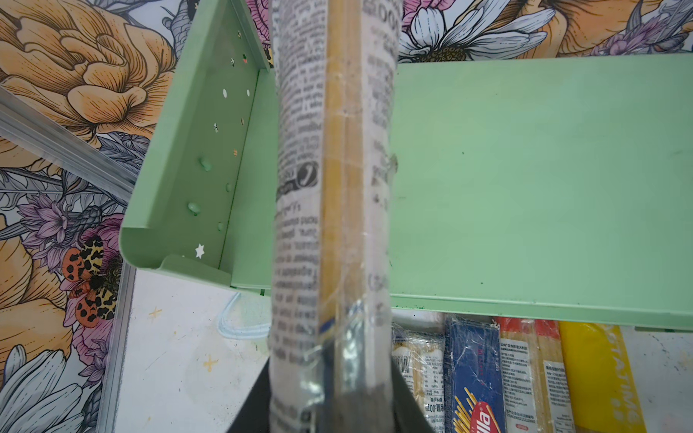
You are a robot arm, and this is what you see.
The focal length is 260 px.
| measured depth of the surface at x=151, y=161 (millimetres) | 118 |
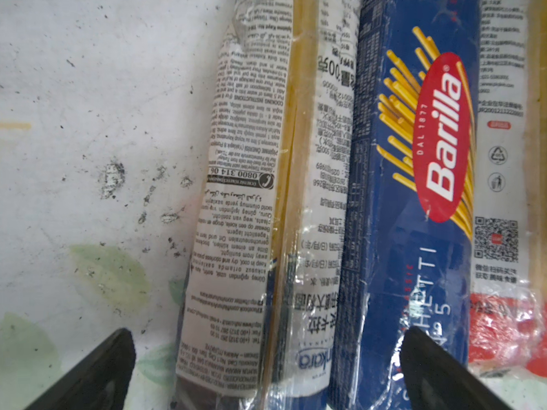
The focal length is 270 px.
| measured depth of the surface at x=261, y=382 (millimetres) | 122 |
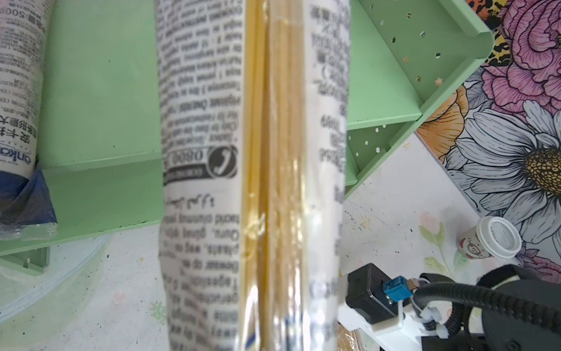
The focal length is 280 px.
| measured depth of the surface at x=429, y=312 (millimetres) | 231 |
